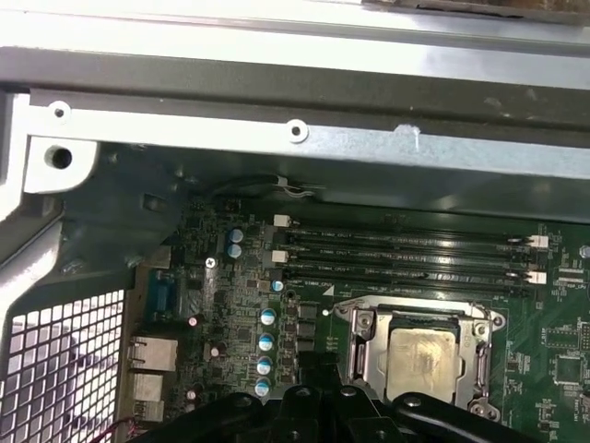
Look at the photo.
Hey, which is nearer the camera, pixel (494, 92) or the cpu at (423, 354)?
Pixel (494, 92)
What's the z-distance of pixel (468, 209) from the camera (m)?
~0.210 meters
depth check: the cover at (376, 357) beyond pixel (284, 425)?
Yes
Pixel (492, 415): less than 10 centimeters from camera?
No
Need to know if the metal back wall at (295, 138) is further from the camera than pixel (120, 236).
No
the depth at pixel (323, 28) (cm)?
~25.2 centimeters
